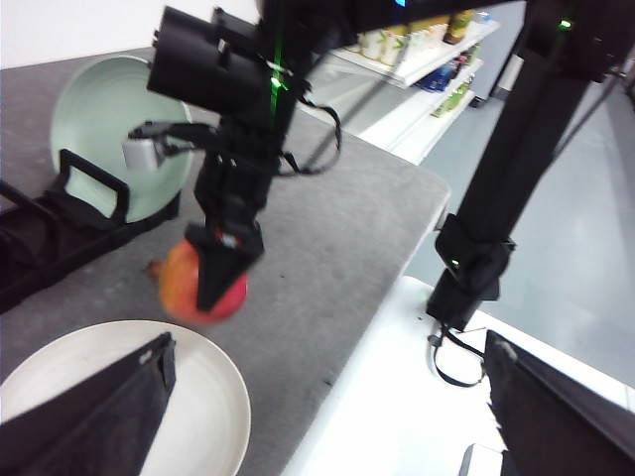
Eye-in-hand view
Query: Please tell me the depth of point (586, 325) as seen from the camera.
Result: 2.058 metres
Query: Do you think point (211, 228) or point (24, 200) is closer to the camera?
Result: point (211, 228)
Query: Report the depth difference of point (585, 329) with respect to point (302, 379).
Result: 1.556 metres
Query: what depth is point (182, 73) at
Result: 0.307 metres
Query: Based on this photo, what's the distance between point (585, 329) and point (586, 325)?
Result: 0.032 metres
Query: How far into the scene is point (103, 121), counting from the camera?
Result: 0.586 metres
